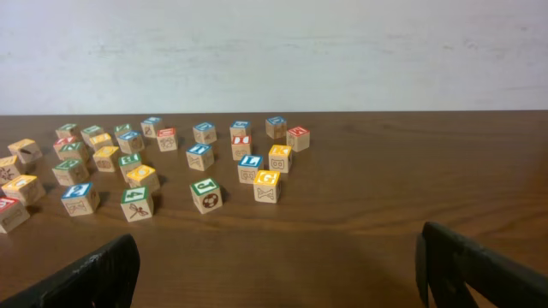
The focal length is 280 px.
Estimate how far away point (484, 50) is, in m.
0.523
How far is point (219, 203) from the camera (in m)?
0.359
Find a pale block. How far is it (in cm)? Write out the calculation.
Pixel: (204, 188)
Endpoints: (201, 180), (212, 210)
Apparent span = sqrt((212 - 201)^2 + (210 - 180)^2) = 32 px
Physical span ≈ 4.0 cm
Distance from the camera = focal length * physical span / apparent span = 280 * 4.0 / 32 = 35.0 cm
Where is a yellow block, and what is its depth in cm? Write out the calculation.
Pixel: (267, 178)
Endpoints: (255, 177), (278, 178)
Apparent span = sqrt((278 - 255)^2 + (178 - 177)^2) = 23 px
Physical span ≈ 3.0 cm
Distance from the camera = focal length * physical span / apparent span = 280 * 3.0 / 23 = 36.5 cm
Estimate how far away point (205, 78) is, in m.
0.598
